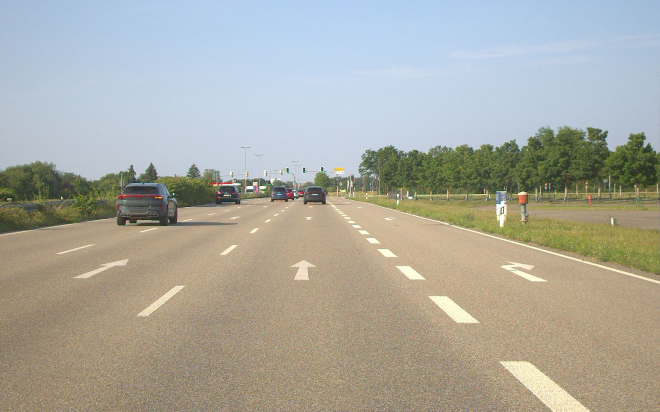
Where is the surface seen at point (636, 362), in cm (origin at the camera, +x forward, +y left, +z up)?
(1018, -266, -138)

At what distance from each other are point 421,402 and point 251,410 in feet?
3.91

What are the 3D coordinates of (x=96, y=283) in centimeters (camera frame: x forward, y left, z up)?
(1779, 349, -122)

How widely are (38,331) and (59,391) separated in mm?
3541

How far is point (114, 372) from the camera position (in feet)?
31.0

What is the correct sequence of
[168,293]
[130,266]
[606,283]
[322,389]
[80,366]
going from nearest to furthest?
1. [322,389]
2. [80,366]
3. [168,293]
4. [606,283]
5. [130,266]

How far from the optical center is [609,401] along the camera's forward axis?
836 centimetres

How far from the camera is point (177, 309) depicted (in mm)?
14155

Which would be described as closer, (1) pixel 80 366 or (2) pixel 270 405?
(2) pixel 270 405

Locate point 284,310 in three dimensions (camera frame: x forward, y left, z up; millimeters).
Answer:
(14179, 519, -1298)

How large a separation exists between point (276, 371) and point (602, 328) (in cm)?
448

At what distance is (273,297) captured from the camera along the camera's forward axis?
1574 cm

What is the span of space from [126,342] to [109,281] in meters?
6.91

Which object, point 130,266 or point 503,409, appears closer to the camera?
point 503,409

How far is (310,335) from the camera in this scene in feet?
38.9

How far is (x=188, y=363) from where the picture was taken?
394 inches

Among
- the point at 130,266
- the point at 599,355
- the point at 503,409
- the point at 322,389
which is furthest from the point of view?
the point at 130,266

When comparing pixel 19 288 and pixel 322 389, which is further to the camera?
pixel 19 288

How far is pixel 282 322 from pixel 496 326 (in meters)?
2.34

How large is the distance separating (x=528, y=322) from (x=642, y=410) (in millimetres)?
5069

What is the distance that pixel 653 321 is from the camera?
43.7ft

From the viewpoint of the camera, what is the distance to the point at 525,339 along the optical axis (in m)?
11.7

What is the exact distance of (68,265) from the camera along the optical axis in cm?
2134
